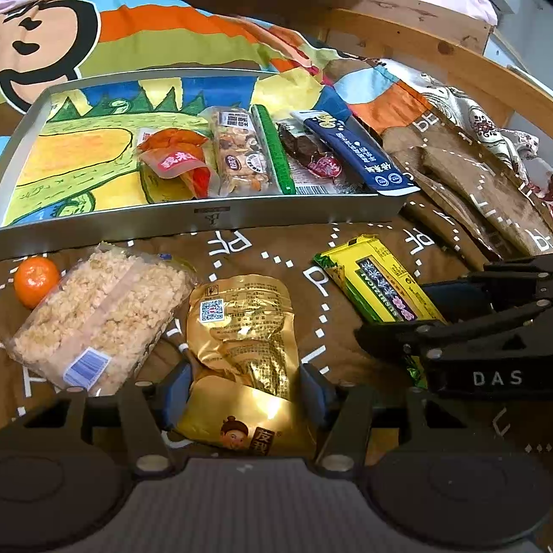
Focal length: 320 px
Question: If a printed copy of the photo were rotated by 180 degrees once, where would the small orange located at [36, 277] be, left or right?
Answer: Right

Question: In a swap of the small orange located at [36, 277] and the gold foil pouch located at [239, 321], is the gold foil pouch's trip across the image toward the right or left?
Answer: Left

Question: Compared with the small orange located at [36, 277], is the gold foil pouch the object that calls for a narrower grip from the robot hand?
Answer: No

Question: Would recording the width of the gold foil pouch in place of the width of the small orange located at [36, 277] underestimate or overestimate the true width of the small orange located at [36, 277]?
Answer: Overestimate

